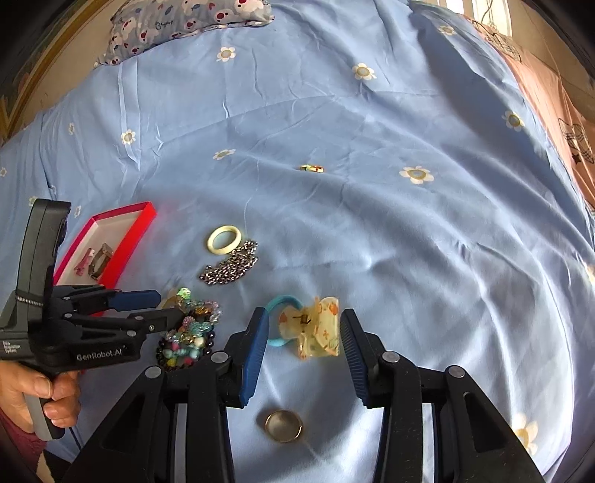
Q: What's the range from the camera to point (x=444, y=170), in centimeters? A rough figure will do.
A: 26
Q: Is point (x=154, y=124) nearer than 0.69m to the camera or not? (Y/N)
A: Y
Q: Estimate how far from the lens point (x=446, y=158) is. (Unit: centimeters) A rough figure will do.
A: 29
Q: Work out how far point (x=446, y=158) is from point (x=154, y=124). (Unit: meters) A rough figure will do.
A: 0.64
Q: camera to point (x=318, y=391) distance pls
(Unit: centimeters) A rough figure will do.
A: 13
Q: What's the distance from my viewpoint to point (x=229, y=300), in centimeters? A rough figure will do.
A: 19
